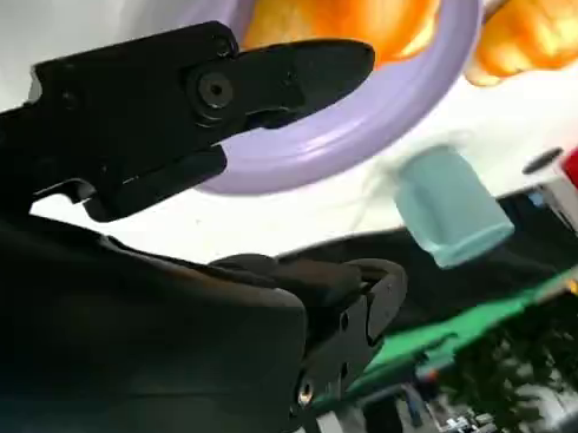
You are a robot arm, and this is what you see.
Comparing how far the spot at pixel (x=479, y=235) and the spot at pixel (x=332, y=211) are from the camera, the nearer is the spot at pixel (x=479, y=235).
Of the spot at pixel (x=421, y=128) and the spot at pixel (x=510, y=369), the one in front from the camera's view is the spot at pixel (x=421, y=128).
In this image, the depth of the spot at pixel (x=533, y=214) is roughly one hundred two centimetres.
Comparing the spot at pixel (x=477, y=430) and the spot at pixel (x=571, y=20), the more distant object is the spot at pixel (x=477, y=430).
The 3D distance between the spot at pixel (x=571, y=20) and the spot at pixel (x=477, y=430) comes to four hundred sixty-six centimetres.
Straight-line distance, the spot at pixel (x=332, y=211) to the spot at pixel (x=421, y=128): thirteen centimetres.
